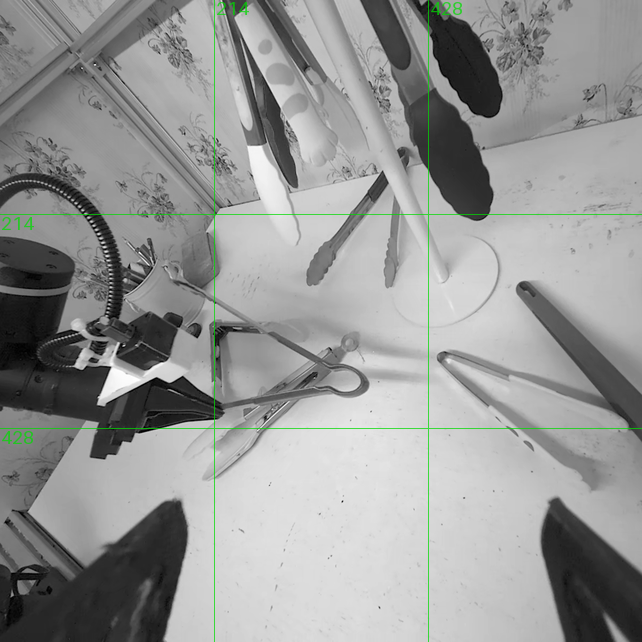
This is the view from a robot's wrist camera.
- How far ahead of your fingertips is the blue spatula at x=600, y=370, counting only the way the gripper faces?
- 0.196 m
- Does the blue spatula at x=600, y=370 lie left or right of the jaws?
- Right
